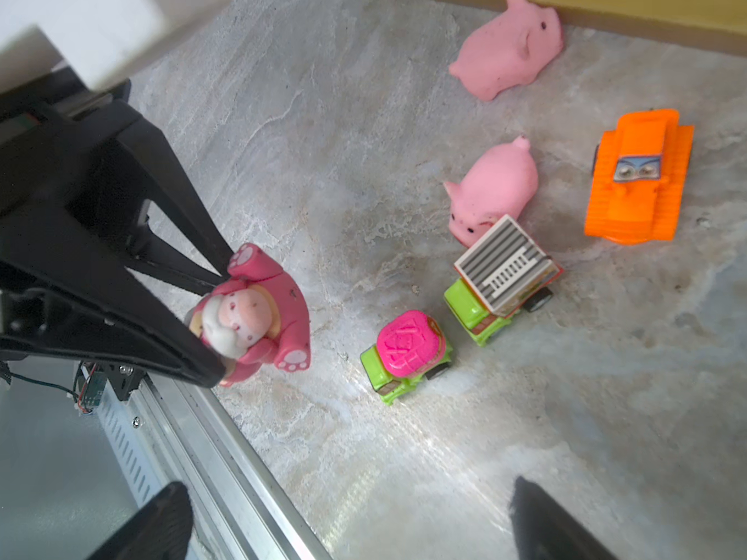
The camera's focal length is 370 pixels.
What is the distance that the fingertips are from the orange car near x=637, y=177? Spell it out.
fourteen centimetres
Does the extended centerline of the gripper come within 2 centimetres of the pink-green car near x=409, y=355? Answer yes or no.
no
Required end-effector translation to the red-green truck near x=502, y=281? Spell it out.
right: six centimetres, up: two centimetres, forward: seven centimetres
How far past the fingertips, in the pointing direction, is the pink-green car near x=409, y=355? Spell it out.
eight centimetres
